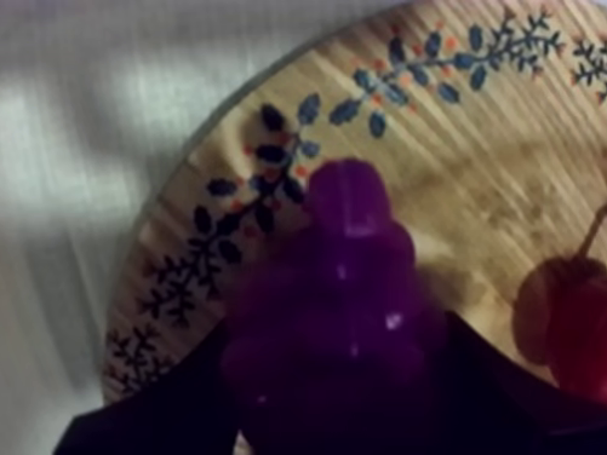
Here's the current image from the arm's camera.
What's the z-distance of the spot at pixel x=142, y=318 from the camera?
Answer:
The picture puts the spot at pixel x=142, y=318 at a depth of 0.138 m.
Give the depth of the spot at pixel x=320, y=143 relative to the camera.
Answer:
The distance from the camera to the spot at pixel x=320, y=143 is 0.132 m.
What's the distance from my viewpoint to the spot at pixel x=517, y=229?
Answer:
The spot at pixel x=517, y=229 has a depth from the camera of 0.154 m.
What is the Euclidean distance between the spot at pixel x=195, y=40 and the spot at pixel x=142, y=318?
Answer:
As the crow flies, the spot at pixel x=195, y=40 to the spot at pixel x=142, y=318 is 0.086 m.
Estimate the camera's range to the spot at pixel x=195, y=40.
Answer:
The spot at pixel x=195, y=40 lies at roughly 0.129 m from the camera.
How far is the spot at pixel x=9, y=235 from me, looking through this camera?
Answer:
From the lens, the spot at pixel x=9, y=235 is about 0.136 m away.
